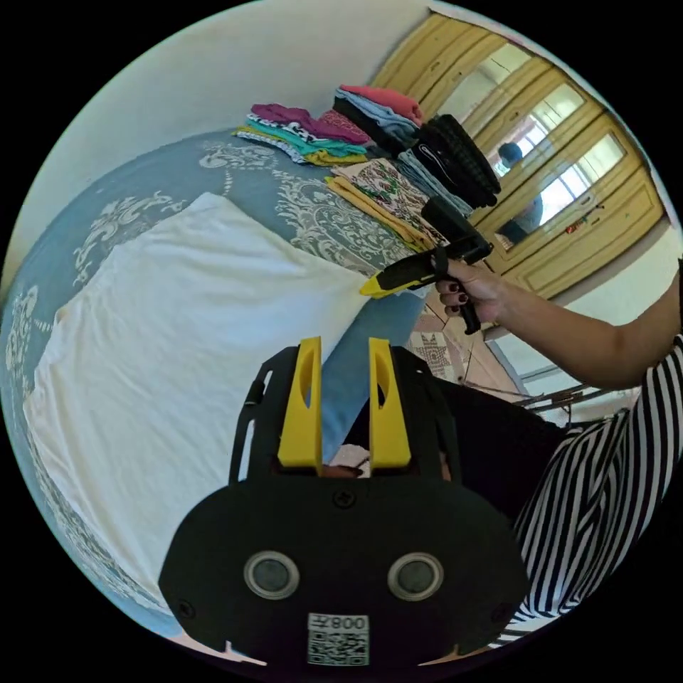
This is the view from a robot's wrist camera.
whether the spot at (191,204) is farther from the viewer than the spot at (391,173)
Return a boolean. false
Between the spot at (246,223) and the spot at (488,361), which is further from where the shot was taken? the spot at (488,361)
depth from camera for the spot at (366,324) around 0.299 m
For this image, determine the depth of the spot at (457,258). around 0.232 m
Measure the spot at (457,258) to the spot at (391,173), straight line. around 0.513 m
Checking: how far is the spot at (488,361) from the spot at (366,324)? around 1.562 m
Guess how far the spot at (331,307) is from the lens. around 0.255 m
how far the spot at (191,204) from the spot at (246,223) around 0.137 m
